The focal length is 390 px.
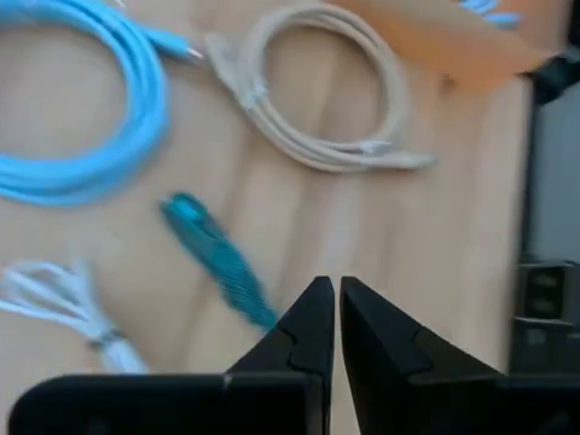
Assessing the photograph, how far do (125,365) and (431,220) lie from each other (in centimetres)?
23.3

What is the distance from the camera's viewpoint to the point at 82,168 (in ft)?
0.728

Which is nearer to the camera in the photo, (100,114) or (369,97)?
(100,114)

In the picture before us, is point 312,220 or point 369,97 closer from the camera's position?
point 312,220

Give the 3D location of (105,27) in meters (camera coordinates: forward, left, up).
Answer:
(0.250, 0.117, 0.121)

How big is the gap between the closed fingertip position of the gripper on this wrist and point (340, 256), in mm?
166

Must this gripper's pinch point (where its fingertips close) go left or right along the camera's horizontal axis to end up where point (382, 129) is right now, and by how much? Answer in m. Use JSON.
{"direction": "right", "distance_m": 0.059}

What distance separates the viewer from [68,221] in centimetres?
23.1

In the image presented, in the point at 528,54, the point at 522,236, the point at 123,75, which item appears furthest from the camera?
the point at 522,236

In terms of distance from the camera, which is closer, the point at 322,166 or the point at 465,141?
the point at 322,166

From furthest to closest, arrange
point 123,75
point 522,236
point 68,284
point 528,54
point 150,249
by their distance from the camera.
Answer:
point 522,236
point 528,54
point 123,75
point 150,249
point 68,284

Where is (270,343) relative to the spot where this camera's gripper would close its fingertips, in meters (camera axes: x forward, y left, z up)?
(-0.042, 0.016, -0.002)

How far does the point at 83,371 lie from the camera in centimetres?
21.5

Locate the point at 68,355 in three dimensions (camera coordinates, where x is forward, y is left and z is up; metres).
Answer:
(0.215, 0.121, -0.076)

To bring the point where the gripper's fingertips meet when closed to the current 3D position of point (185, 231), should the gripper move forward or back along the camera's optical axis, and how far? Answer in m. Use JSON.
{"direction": "forward", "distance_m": 0.131}

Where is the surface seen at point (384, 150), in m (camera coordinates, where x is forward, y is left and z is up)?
(0.285, -0.069, 0.049)

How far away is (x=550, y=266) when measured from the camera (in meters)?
0.277

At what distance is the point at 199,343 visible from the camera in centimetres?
23.5

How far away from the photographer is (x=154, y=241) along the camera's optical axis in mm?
241

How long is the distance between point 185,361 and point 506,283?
0.252m

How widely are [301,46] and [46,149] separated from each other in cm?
19.4

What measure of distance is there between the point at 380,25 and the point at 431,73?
0.218 ft

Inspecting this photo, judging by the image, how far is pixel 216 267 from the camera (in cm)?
23.9

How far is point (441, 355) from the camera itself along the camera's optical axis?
0.063m

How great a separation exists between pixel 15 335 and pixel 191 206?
11.6 cm

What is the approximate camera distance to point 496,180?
1.089 ft

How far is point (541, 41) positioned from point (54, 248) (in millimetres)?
392
